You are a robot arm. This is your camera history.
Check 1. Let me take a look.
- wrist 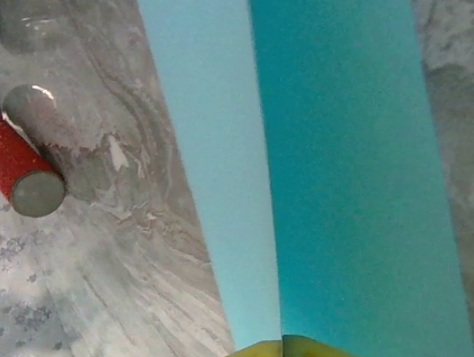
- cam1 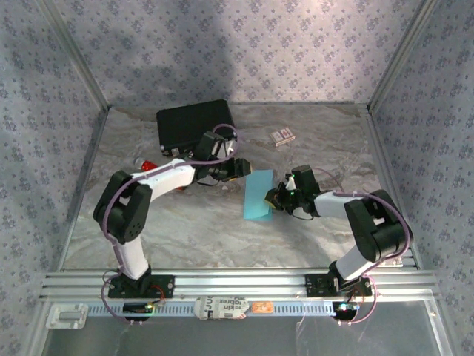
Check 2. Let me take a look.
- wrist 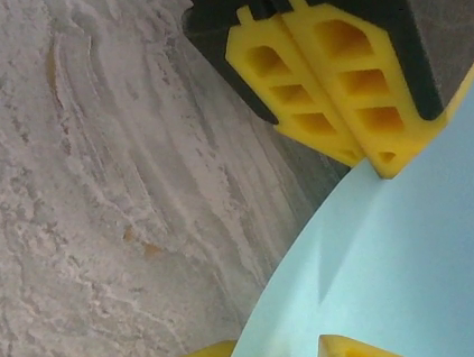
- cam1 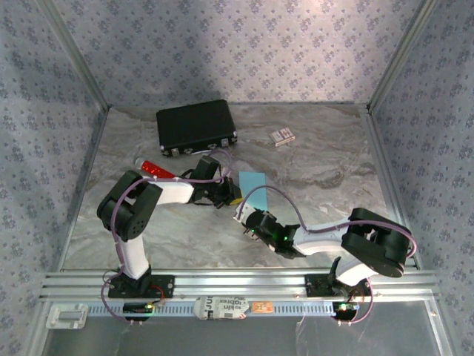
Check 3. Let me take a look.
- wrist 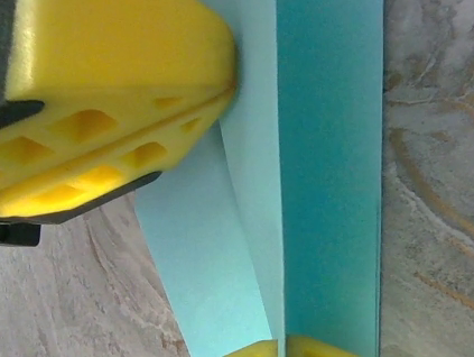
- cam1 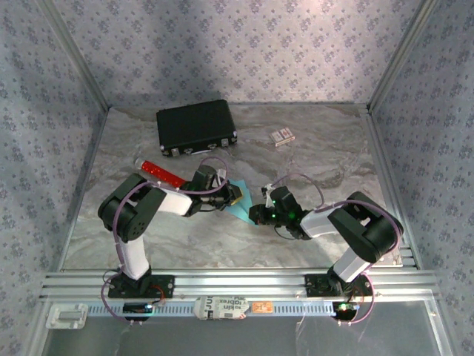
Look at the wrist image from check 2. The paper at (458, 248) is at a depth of 5.6 inches.
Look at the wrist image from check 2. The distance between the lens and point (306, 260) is 4.3 inches.
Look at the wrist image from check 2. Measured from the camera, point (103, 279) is 4.7 inches away.
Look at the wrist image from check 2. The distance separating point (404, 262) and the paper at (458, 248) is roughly 1.0 inches.
